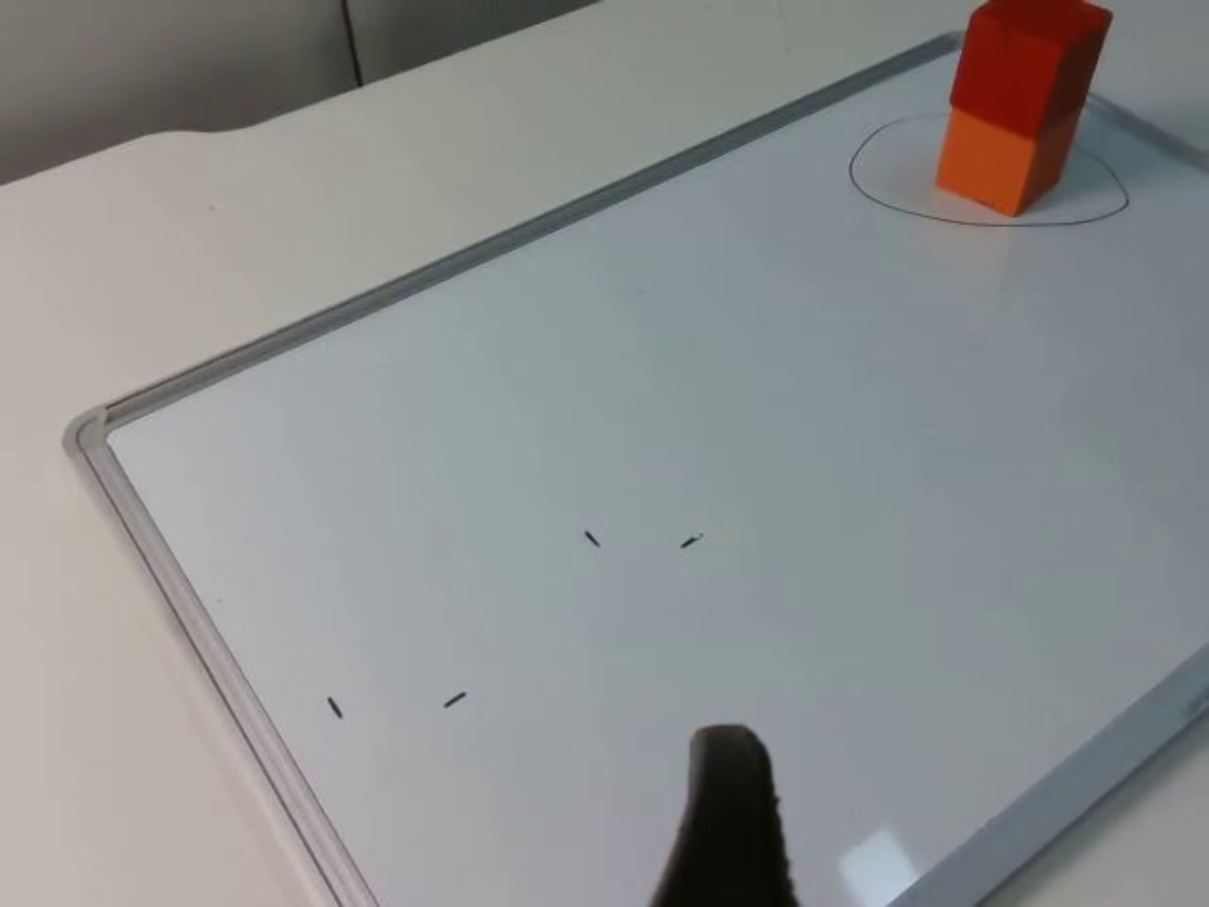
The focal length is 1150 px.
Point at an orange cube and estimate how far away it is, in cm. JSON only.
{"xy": [1002, 155], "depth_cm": 60.1}
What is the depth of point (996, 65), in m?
0.574
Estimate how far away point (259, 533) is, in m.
0.496
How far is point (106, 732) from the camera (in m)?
0.440
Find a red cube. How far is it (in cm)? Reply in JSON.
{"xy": [1021, 57], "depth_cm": 56.3}
